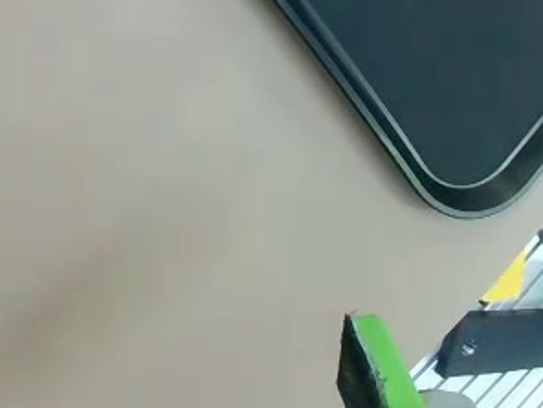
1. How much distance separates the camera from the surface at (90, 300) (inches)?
~11.9 inches.
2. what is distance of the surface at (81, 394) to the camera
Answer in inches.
~12.3 inches.
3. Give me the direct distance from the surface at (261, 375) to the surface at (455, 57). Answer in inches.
~7.7 inches.
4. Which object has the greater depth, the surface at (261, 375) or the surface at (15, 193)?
The surface at (261, 375).
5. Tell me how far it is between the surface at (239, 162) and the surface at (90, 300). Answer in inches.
~3.8 inches.
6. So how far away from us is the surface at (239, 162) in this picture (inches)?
~12.3 inches.
